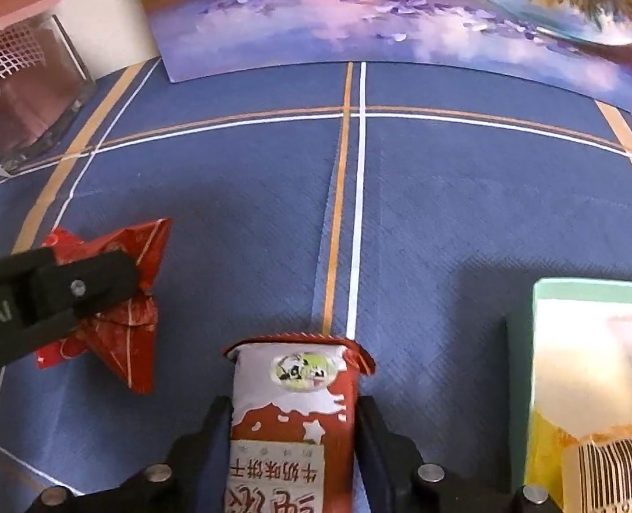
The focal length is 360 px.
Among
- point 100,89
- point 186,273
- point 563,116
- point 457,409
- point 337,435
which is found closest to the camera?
point 337,435

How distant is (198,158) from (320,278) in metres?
0.11

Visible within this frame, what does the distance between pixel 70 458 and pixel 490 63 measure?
1.159ft

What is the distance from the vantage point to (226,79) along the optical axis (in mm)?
251

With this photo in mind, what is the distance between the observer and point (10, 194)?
24.1 centimetres

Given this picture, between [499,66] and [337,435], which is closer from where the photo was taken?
[337,435]

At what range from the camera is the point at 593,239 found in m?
0.14

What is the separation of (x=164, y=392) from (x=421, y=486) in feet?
0.36

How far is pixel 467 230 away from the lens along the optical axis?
15.2 cm

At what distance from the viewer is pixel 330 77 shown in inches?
9.06

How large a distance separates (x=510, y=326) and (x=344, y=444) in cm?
8.1

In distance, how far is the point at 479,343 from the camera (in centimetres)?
12.6

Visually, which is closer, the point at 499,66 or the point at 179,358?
the point at 179,358

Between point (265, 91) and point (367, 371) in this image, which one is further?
point (265, 91)

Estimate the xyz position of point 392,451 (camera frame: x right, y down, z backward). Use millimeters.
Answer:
(21, 49, -81)

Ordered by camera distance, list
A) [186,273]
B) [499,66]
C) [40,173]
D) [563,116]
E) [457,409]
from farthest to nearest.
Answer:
[40,173]
[499,66]
[563,116]
[186,273]
[457,409]

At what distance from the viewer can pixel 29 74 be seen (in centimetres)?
20.8

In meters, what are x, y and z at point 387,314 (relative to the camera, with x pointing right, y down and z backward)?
(0.028, 0.022, -0.137)

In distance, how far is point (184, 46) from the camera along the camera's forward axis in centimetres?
23.8

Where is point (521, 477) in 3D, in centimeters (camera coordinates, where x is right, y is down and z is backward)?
(6.3, 6.2, -7.8)

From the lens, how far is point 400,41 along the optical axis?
0.22 metres

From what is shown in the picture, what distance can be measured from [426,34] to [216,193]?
7.28 inches

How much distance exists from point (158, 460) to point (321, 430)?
0.07m
